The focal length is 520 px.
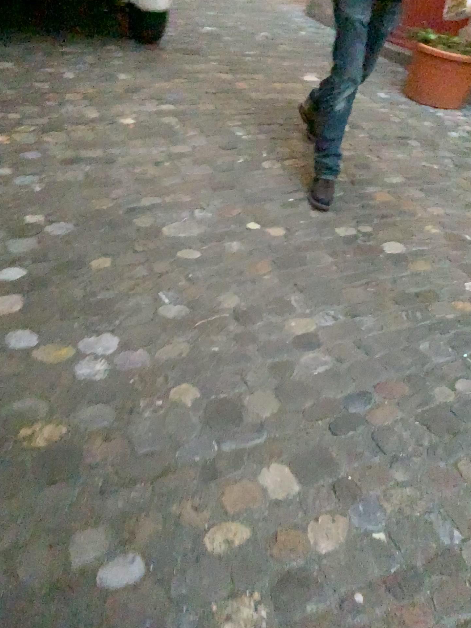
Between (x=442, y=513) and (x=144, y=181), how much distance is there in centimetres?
173

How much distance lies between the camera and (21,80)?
304 cm

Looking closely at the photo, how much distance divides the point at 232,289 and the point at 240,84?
224cm

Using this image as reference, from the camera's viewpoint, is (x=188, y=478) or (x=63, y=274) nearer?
(x=188, y=478)

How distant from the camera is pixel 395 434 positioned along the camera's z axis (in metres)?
1.42

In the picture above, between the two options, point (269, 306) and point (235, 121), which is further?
point (235, 121)

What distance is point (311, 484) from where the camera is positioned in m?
1.27

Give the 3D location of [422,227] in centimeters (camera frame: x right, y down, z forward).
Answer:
(84, -39, 234)

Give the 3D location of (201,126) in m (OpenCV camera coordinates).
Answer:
(-0.19, -1.03, 2.85)

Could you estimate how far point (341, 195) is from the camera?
8.06ft

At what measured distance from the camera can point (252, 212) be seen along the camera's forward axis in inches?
87.1

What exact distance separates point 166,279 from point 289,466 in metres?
0.79

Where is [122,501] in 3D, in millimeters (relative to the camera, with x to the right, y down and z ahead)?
(-252, 417, 1167)

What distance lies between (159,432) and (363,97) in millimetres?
3107

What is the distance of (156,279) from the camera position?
178cm

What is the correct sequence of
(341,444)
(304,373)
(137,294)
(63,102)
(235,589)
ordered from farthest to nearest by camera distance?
(63,102) → (137,294) → (304,373) → (341,444) → (235,589)

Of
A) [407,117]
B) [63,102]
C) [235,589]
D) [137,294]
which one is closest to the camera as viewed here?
[235,589]

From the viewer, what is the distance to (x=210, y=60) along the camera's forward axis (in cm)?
384

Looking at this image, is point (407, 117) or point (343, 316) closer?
point (343, 316)

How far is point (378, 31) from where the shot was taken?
7.23 feet

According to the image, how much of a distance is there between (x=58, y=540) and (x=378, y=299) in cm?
129

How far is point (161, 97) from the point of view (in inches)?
123

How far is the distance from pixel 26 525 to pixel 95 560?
169 millimetres
